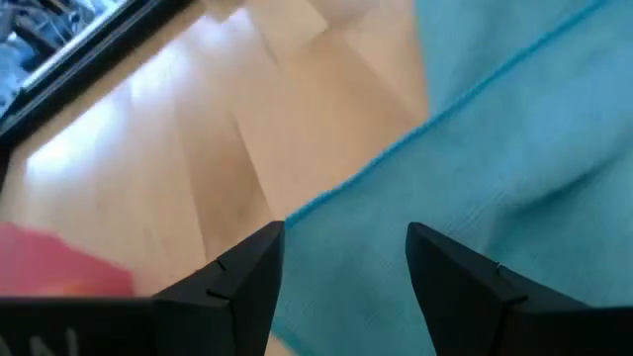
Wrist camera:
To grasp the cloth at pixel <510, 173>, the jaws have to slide right.
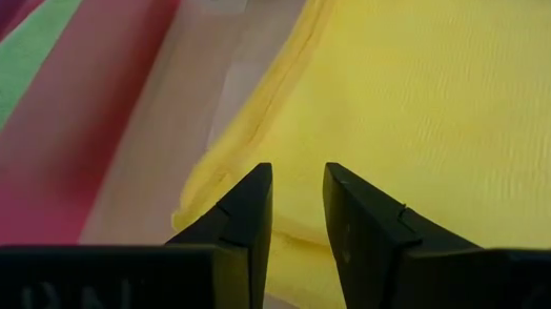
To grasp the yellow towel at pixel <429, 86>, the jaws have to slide right.
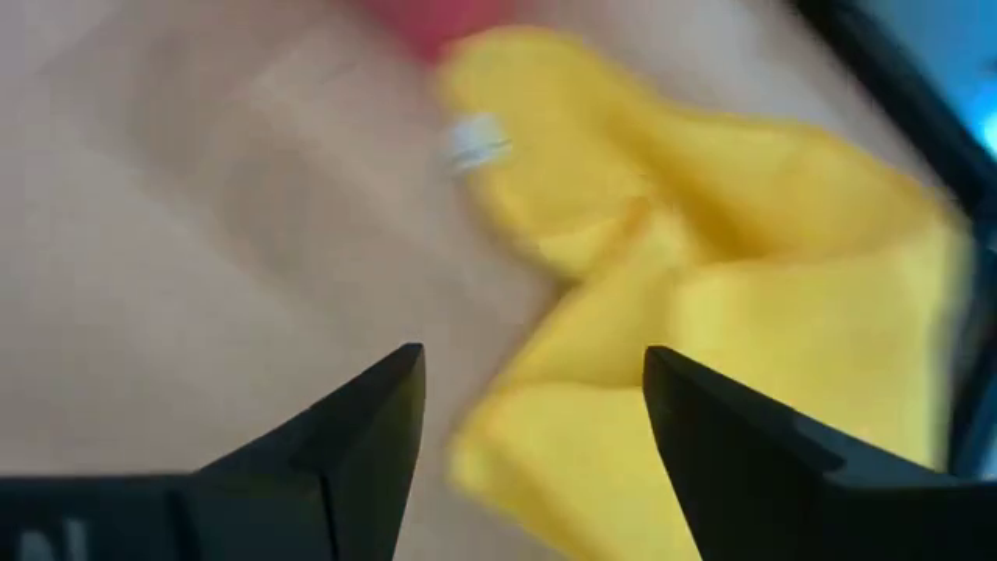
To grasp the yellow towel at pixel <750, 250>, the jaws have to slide right.
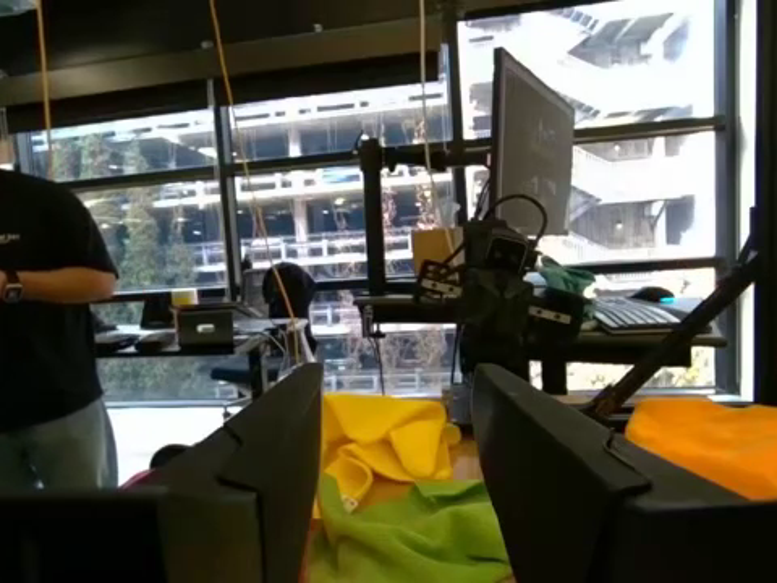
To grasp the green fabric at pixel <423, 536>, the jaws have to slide right.
